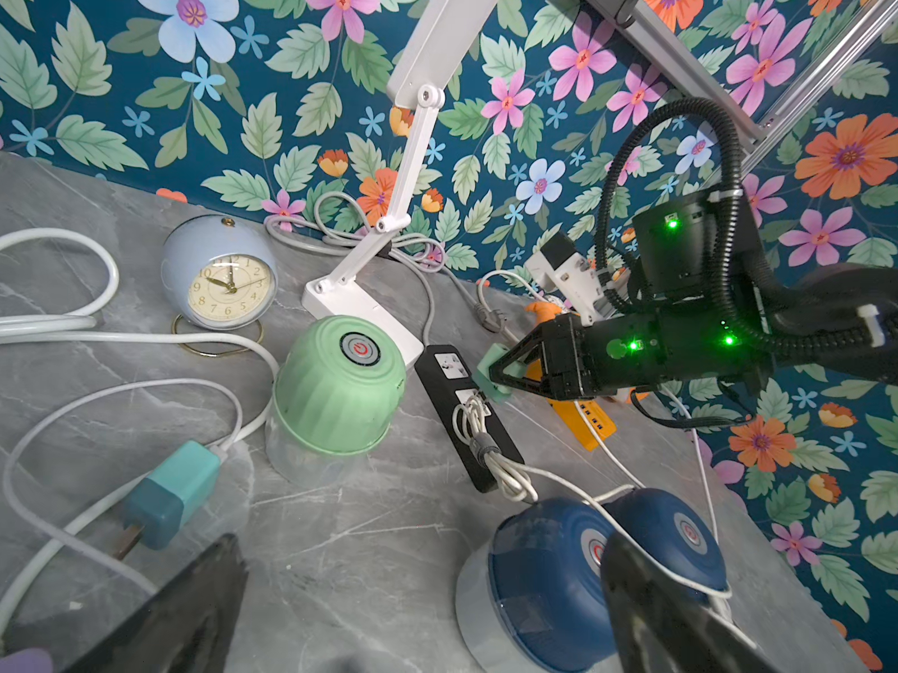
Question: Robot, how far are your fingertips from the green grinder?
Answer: approximately 0.151 metres

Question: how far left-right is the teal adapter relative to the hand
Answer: 0.144 metres left

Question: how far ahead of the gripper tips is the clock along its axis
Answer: approximately 0.227 metres

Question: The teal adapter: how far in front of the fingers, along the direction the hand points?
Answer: approximately 0.089 metres

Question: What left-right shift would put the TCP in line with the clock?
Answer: 0.167 metres left

